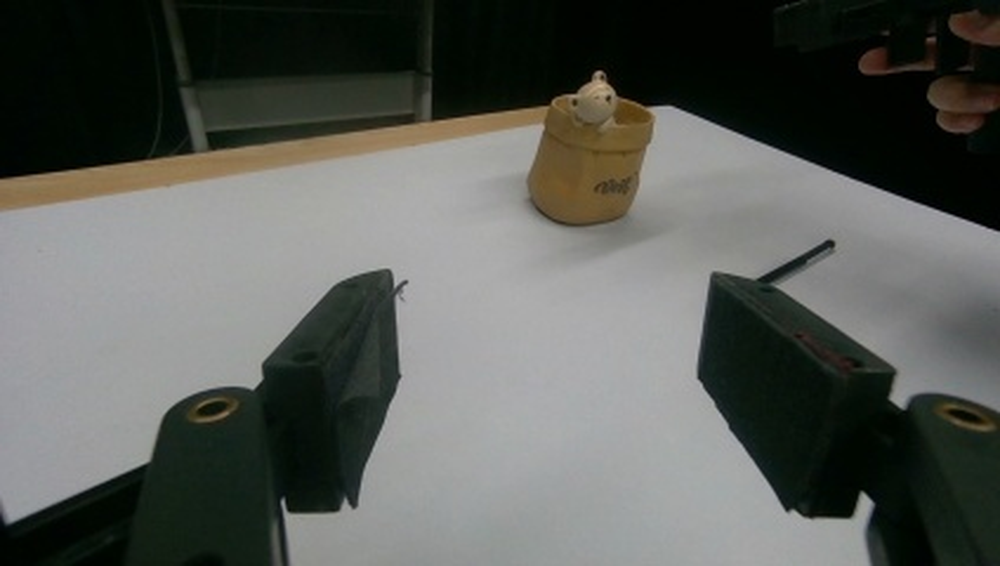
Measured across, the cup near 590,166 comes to 75 mm.
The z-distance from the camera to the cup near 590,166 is 356 mm.
